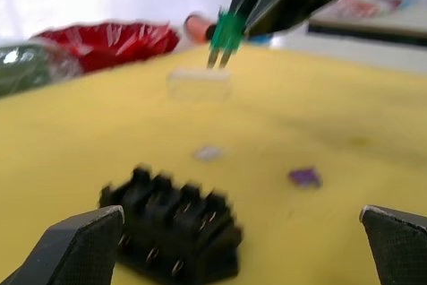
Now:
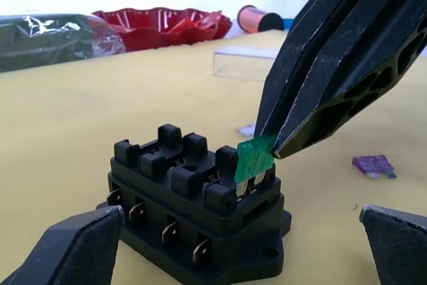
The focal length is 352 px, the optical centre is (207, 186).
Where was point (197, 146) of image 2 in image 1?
[167, 183]
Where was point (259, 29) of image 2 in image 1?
[206, 37]
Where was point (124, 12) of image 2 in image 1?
[74, 29]
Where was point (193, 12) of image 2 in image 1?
[142, 26]
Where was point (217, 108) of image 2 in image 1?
[176, 132]
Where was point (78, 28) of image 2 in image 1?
[33, 57]
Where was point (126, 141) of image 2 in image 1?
[110, 185]
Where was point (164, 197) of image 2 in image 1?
[145, 228]
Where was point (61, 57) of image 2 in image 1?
[20, 86]
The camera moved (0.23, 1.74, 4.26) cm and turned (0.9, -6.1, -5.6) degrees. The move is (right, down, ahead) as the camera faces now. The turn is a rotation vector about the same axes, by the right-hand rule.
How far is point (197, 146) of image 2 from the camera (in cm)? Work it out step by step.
In image 1: (167, 183)
Lens distortion: small
Corrected for the turn = (167, 183) rotated by (-0.9, 6.1, 5.6) degrees = (205, 186)
Parallax in y = 186 - 146 = 40 px
Pixels from centre = 186 - 186 = 0 px
Depth = (focal length * move down - pixels from centre * move ahead) / parallax = (352 * 1.74 - 0 * 4.26) / 40 = (612.48 - 0) / 40 = 612.48 / 40 = 15.3 cm
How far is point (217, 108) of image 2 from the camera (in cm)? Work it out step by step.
In image 1: (176, 132)
Lens distortion: small
Corrected for the turn = (176, 132) rotated by (-0.9, 6.1, 5.6) degrees = (219, 137)
Parallax in y = 137 - 108 = 29 px
Pixels from centre = 137 - 186 = -49 px
Depth = (focal length * move down - pixels from centre * move ahead) / parallax = (352 * 1.74 - (-49) * 4.26) / 29 = (612.48 - (-208.74)) / 29 = 821.22 / 29 = 28.3 cm
